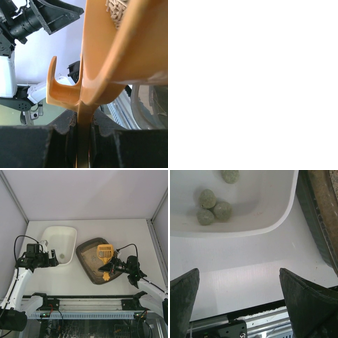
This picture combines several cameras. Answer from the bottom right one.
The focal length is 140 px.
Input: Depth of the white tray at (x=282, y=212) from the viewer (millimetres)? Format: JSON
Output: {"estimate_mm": 226}
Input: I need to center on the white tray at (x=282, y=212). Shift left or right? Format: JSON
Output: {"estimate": "right"}
